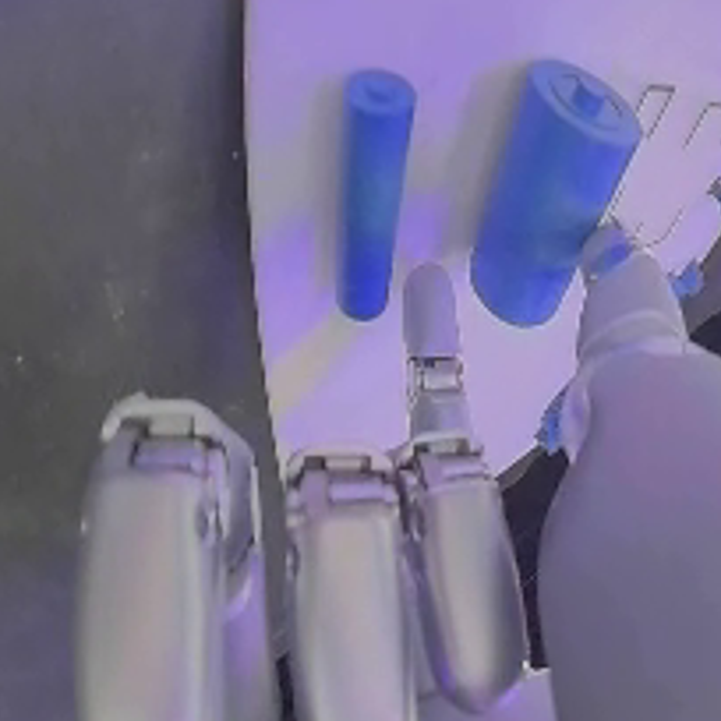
the thinner peg @ column 372, row 185 depth (from camera):
9.6 cm
the spot at pixel column 309, row 404 depth (from camera):
16.7 cm
the spot at pixel column 344, row 277 depth (from camera):
11.6 cm
the spot at pixel column 319, row 1 depth (from camera):
8.0 cm
the spot at pixel column 662, row 97 depth (from camera):
12.5 cm
